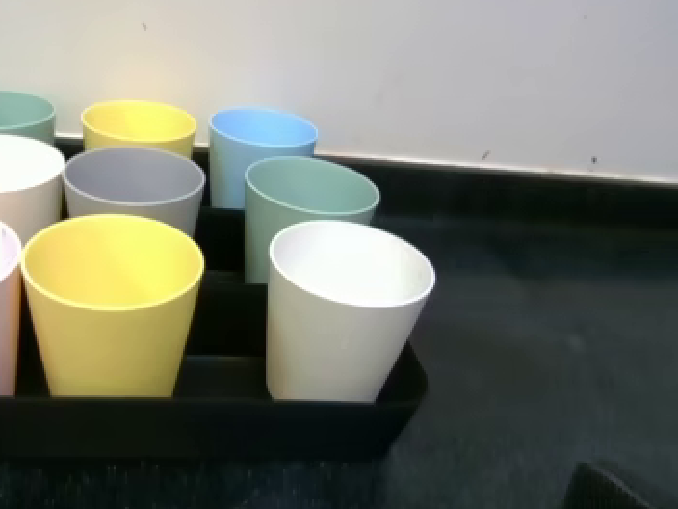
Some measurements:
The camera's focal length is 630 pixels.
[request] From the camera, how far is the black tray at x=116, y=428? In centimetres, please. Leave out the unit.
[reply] 24.5
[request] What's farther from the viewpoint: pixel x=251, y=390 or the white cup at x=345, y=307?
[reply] pixel x=251, y=390
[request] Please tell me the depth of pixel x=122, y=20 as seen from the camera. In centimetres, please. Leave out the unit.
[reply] 41.9
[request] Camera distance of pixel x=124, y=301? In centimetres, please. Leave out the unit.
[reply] 28.6
